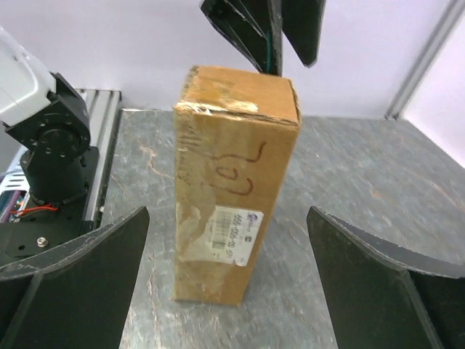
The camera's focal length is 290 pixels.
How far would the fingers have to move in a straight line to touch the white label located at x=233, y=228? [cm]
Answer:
around 7.4 cm
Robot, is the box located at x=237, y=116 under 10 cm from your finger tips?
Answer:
yep
